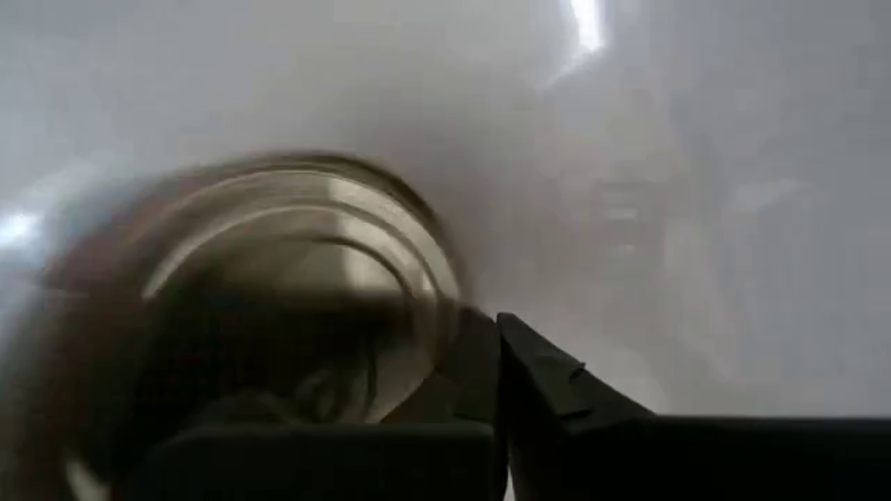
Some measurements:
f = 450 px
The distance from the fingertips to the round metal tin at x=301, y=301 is 0.05 m.
